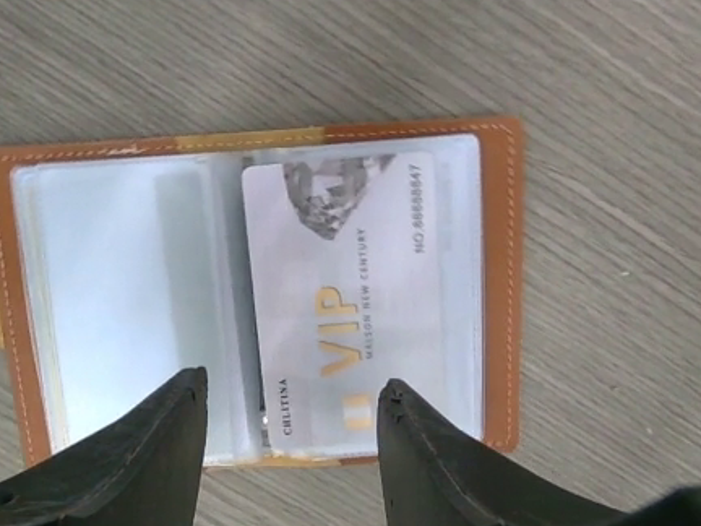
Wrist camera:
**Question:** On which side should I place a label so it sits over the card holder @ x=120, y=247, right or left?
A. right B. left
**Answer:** B.

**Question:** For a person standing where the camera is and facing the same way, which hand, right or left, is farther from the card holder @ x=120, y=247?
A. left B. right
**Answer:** B.

